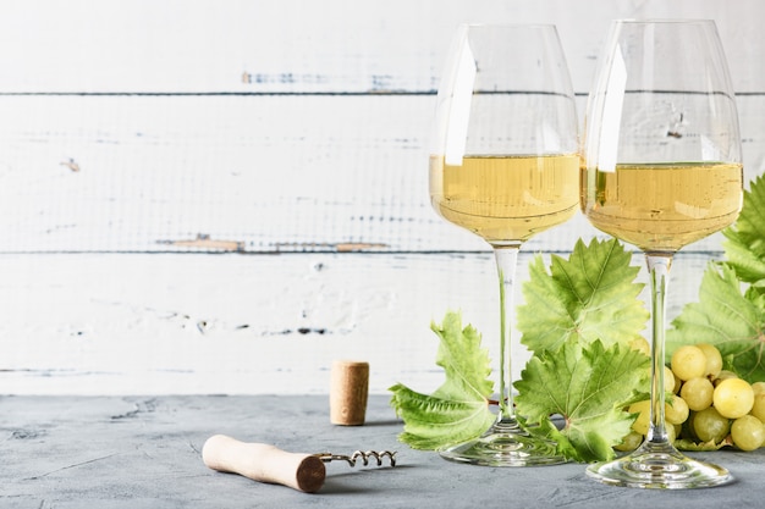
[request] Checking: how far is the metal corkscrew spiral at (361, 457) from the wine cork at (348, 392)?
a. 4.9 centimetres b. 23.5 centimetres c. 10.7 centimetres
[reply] c. 10.7 centimetres
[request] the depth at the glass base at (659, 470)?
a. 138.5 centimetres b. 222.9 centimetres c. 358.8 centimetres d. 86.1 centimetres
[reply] d. 86.1 centimetres
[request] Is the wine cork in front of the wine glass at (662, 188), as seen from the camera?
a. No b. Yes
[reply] a. No
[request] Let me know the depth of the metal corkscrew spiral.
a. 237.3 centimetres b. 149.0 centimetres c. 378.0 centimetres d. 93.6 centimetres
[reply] d. 93.6 centimetres
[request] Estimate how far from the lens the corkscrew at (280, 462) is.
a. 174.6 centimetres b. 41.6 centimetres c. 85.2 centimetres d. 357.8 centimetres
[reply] c. 85.2 centimetres
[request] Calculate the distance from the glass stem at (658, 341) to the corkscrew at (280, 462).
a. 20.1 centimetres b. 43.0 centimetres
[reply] a. 20.1 centimetres
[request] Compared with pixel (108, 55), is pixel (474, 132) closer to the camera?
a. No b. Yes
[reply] b. Yes
